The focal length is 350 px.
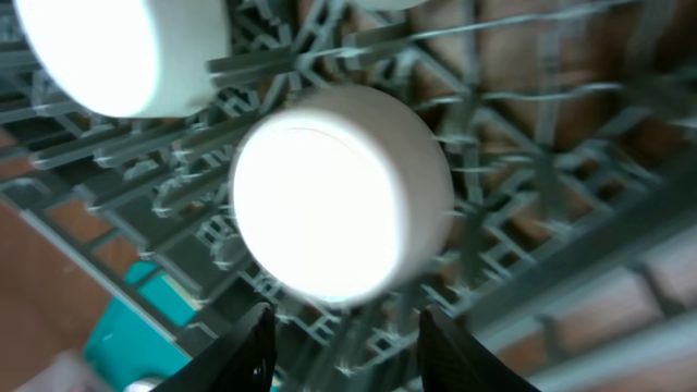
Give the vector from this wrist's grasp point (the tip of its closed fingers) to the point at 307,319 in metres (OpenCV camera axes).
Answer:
(-0.036, 0.086, 0.246)

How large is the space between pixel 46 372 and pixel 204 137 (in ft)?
2.534

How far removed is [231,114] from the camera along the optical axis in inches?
10.58

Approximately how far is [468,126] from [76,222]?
50.8cm

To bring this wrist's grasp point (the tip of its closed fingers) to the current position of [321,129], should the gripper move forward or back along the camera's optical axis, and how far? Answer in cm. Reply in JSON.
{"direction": "forward", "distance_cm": 6.6}

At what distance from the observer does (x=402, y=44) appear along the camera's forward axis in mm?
201

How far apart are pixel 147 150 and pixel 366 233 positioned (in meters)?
0.194

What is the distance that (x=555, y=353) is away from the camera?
0.164m

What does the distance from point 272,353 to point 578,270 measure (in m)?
0.173

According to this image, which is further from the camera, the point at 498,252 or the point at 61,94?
the point at 61,94

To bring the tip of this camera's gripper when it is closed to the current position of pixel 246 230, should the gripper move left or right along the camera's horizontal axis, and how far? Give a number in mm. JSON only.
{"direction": "left", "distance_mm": 56}

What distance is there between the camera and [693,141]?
176mm

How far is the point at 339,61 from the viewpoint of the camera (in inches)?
8.74

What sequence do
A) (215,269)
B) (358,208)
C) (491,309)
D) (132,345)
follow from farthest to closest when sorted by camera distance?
(132,345)
(215,269)
(491,309)
(358,208)

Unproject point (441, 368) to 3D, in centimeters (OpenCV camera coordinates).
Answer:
(2.1, 3.8, 7.6)

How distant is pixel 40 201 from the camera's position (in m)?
0.295

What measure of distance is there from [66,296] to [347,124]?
652 millimetres

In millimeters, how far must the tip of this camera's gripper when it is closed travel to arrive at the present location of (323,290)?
101

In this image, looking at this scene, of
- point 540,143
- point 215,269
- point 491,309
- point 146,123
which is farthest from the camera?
point 215,269

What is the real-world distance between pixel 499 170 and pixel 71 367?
869mm

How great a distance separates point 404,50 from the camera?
206 millimetres

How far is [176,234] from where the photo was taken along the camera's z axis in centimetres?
33.3

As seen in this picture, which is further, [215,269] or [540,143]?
[215,269]

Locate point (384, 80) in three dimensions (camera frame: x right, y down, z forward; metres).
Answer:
(0.024, -0.071, 0.218)

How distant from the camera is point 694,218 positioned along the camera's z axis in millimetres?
153

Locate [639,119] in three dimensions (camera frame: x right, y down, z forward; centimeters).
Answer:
(15.1, -3.9, 18.0)

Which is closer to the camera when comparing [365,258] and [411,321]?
[365,258]
